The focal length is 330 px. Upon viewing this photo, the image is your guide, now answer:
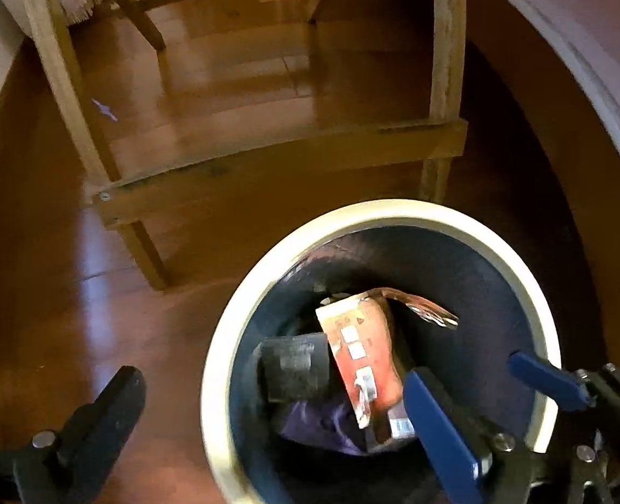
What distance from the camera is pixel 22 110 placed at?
1.625 feet

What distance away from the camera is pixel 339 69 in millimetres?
582

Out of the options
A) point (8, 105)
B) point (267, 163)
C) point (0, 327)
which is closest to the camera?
point (267, 163)

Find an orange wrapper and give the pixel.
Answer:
(361,352)

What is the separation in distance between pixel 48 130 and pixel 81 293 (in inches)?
14.72

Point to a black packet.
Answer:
(293,365)

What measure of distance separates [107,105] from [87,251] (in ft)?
1.016

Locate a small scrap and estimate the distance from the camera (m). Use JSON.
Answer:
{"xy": [105, 109], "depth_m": 0.513}

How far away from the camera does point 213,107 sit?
1.734 ft

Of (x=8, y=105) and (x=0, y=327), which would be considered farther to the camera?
(x=8, y=105)

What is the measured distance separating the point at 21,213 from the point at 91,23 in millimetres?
597

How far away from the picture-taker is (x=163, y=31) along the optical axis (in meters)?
0.588

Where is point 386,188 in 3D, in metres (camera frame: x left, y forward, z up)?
(-0.116, 0.487, 0.095)

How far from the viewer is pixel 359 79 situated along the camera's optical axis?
1.901 ft

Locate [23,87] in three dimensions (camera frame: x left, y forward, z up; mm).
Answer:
(674, 510, 432)

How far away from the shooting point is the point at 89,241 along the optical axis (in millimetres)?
426

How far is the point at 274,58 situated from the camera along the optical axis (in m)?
0.577

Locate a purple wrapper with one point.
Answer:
[319, 425]

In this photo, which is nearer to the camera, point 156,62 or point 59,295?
point 59,295

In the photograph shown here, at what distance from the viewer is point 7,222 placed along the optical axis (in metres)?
0.419

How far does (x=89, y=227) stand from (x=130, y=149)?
15.3 centimetres
